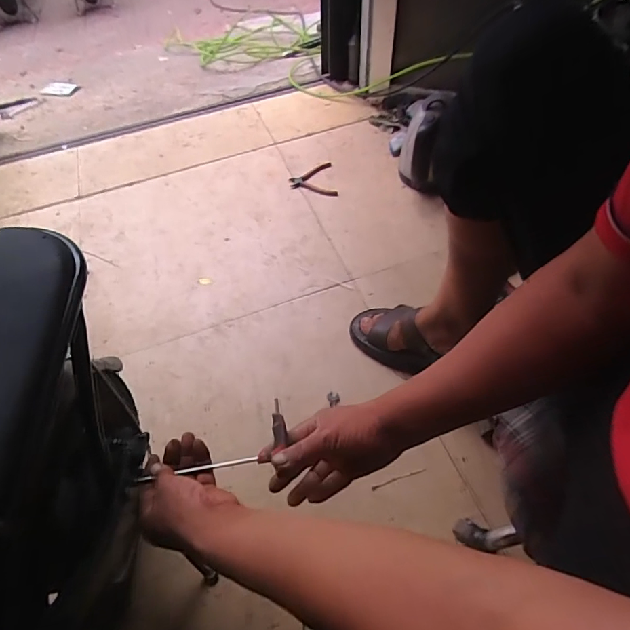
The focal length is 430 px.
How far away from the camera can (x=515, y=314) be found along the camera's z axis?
42.7cm

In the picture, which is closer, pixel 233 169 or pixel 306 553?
pixel 306 553

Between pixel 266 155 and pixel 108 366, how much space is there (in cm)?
91.3

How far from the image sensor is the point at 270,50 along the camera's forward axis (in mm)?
1879

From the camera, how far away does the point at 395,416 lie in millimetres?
480

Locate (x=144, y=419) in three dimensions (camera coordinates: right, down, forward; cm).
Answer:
(-31.5, 18.9, 79.1)

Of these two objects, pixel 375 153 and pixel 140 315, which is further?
pixel 375 153

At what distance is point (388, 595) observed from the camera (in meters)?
0.30

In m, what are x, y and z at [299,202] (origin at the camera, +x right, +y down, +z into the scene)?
(-0.043, -0.305, 1.129)

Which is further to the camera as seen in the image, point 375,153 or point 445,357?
point 375,153

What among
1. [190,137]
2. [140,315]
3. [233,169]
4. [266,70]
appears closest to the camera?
[140,315]

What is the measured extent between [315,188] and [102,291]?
2.016ft

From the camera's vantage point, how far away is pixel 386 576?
1.022 ft

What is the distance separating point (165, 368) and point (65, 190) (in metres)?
0.72

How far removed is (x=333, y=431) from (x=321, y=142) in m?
1.03

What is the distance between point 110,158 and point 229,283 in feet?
2.32

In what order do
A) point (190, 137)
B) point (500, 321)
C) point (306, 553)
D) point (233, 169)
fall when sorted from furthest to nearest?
1. point (190, 137)
2. point (233, 169)
3. point (500, 321)
4. point (306, 553)

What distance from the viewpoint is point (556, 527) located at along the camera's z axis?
485 millimetres

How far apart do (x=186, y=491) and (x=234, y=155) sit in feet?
3.56

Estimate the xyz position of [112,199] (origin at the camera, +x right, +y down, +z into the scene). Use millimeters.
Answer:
(-576, -330, 1170)

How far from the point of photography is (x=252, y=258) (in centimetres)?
103.1

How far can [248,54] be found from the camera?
1.85 metres

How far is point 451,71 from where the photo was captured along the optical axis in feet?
3.93
